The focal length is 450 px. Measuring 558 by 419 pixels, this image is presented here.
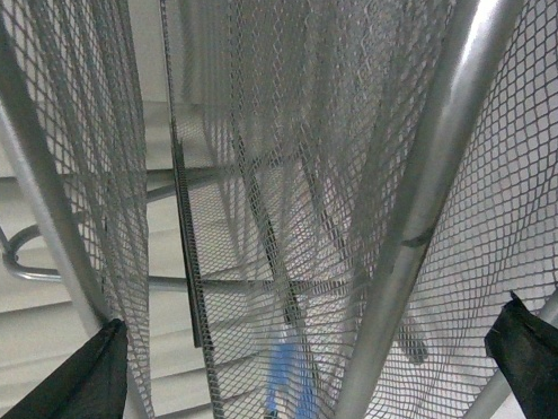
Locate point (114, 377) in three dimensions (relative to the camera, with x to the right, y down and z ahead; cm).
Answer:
(-3.3, 3.4, 8.8)

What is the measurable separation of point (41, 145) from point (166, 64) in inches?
13.24

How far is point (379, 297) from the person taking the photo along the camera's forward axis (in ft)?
0.291

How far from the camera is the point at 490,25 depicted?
0.204ft

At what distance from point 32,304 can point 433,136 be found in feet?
1.776

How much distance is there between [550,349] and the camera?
0.085m

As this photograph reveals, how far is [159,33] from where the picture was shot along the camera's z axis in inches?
14.42

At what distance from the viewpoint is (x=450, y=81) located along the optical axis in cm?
6.6

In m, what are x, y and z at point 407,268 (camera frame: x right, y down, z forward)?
(0.024, 0.011, 0.085)

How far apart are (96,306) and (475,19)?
0.285 ft

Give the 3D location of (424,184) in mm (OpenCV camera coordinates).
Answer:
(23, -4, 74)

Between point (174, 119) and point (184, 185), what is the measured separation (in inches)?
3.24

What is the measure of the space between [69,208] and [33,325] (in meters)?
0.525

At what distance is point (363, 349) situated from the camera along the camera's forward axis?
96 mm

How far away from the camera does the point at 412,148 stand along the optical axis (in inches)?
2.92

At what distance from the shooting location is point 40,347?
0.542 m

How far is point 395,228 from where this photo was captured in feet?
0.263

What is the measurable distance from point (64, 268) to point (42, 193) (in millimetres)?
18
